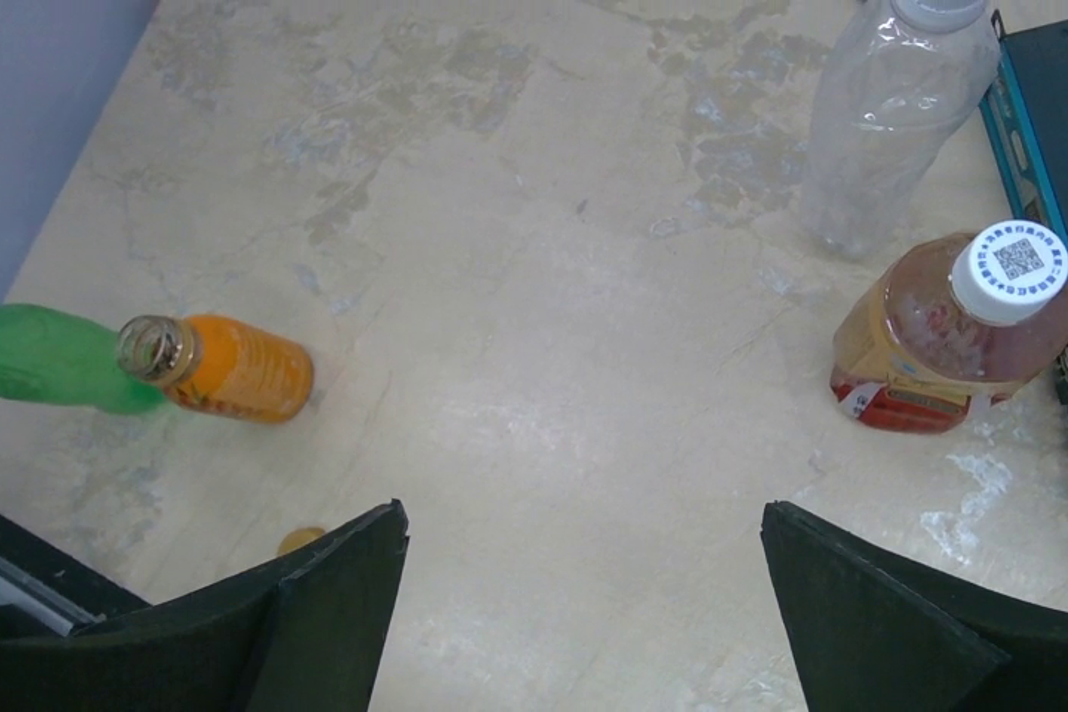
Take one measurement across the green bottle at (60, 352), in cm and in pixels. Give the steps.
True size ≈ 5.6 cm
Endpoints: (54, 403), (65, 314)
Size in pixels = sqrt((65 - 54)^2 + (403 - 314)^2) = 90 px
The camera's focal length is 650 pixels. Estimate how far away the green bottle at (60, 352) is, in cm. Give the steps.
Distance = focal length * true size / size in pixels = 650 * 5.6 / 90 = 40.4 cm
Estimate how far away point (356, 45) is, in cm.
52.6
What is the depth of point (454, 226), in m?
0.466
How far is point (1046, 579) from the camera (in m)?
0.334
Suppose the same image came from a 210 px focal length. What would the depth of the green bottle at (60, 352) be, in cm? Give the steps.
Distance = focal length * true size / size in pixels = 210 * 5.6 / 90 = 13.1 cm
